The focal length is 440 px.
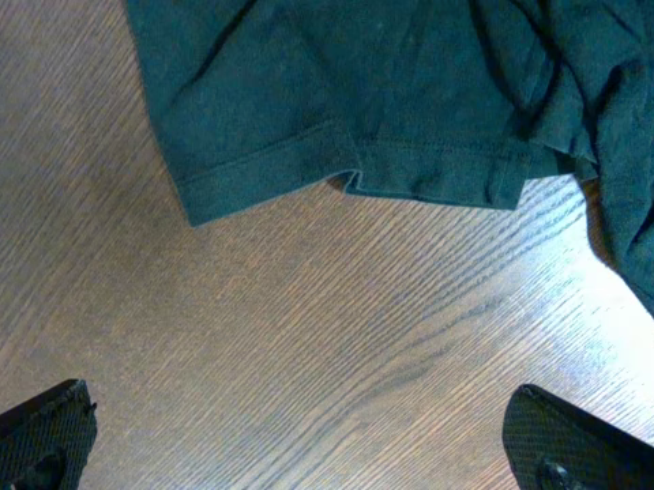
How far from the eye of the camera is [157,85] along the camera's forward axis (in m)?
0.20

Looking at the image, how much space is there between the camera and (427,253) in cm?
21.9

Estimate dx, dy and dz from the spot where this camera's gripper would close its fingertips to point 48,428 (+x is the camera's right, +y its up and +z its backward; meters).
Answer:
(-0.043, 0.002, 0.020)

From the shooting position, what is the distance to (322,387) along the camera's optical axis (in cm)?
23.8

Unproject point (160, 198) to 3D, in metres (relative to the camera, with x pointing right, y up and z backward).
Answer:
(-0.085, 0.024, -0.220)

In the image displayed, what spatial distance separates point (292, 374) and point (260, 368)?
0.057ft

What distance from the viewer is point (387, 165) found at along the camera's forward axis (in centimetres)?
20.7

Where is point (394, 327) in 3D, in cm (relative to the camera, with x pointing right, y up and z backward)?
(3.4, -4.2, -22.8)

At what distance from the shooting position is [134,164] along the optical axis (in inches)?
8.54

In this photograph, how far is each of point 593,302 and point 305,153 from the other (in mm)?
155

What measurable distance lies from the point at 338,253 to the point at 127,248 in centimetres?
11.1

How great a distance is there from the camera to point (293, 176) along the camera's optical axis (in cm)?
20.8

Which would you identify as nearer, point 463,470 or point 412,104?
point 412,104

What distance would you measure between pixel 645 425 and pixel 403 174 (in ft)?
0.58

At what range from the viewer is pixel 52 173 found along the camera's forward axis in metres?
0.22

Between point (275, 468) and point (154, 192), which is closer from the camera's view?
point (154, 192)

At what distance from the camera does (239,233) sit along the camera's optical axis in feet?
0.73

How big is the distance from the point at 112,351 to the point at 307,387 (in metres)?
0.11

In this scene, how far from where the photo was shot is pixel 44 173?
220 mm

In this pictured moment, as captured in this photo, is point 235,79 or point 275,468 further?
point 275,468

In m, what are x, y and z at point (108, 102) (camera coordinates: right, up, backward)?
(-0.108, 0.070, -0.211)

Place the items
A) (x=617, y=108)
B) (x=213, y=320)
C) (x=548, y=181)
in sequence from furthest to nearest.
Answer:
(x=213, y=320) > (x=548, y=181) > (x=617, y=108)

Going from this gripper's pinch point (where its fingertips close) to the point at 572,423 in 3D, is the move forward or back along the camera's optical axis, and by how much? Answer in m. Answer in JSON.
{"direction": "back", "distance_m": 0.018}

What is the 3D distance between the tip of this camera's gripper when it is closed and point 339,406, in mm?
155

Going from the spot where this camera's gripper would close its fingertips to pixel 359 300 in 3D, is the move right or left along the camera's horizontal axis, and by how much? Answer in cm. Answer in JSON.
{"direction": "right", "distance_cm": 2.2}

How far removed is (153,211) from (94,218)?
0.03 m

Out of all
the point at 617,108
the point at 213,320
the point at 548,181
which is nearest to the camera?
the point at 617,108
